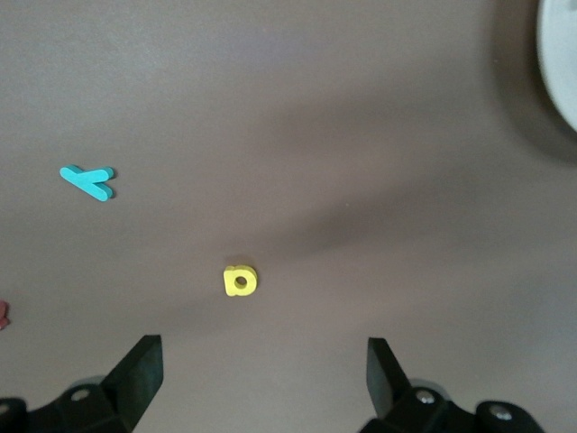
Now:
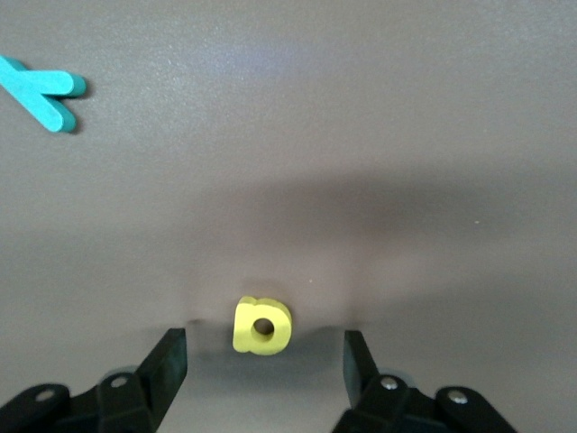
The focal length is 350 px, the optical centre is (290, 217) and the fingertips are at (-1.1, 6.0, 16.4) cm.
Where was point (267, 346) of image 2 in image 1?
[246, 290]
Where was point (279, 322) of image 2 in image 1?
[248, 277]
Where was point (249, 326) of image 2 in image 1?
[232, 281]
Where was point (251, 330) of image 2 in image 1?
[234, 283]
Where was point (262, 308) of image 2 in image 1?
[239, 271]
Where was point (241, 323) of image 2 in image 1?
[228, 281]
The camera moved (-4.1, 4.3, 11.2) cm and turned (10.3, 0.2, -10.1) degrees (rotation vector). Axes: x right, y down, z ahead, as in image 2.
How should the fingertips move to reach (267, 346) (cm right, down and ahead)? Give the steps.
In image 1: (246, 290)
Lens distortion: small
Corrected for the turn = (246, 290) rotated by (-10.3, -0.2, 10.1) degrees = (224, 349)
Parallax in x = 224 - 267 = -43 px
Pixels from centre = 224 - 290 = -66 px
Depth = (focal length · move right - pixels from centre · move ahead) / parallax = (350 · (-4.1) - (-66) · 11.2) / (-43) = (-1435 - (-739.2)) / (-43) = -695.8 / (-43) = 16.2 cm
Right of the camera = (x - centre x) · depth / focal length = (267 - 290) · 16.2 / 350 = -1.1 cm
Down from the camera = (y - centre y) · depth / focal length = (346 - 217) · 16.2 / 350 = 6.0 cm
From the fingertips = (right, down, depth) - fingertips = (-1.1, 6.0, 16.2) - (-1.1, 6.0, 16.4) = (0.0, 0.0, -0.2) cm
Between the fingers? yes
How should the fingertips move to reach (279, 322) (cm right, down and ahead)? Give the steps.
In image 1: (248, 277)
Lens distortion: small
Corrected for the turn = (248, 277) rotated by (-10.3, -0.2, 10.1) degrees = (229, 335)
Parallax in x = 229 - 279 = -50 px
Pixels from centre = 229 - 290 = -61 px
Depth = (focal length · move right - pixels from centre · move ahead) / parallax = (350 · (-4.1) - (-61) · 11.2) / (-50) = (-1435 - (-683.2)) / (-50) = -751.8 / (-50) = 15.0 cm
Right of the camera = (x - centre x) · depth / focal length = (279 - 290) · 15.0 / 350 = -0.5 cm
Down from the camera = (y - centre y) · depth / focal length = (322 - 217) · 15.0 / 350 = 4.5 cm
From the fingertips = (right, down, depth) - fingertips = (-0.5, 4.5, 15.0) - (-1.1, 6.0, 16.4) = (0.6, -1.5, -1.4) cm
Between the fingers? maybe
